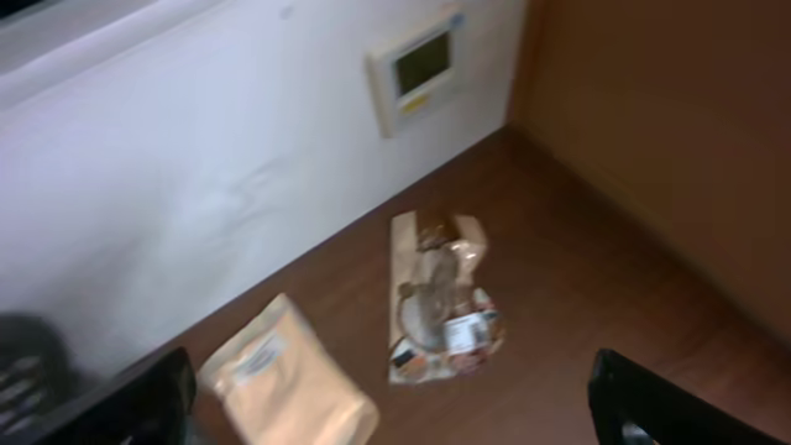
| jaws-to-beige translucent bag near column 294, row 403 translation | Left 120 mm, down 330 mm, forward 276 mm. |
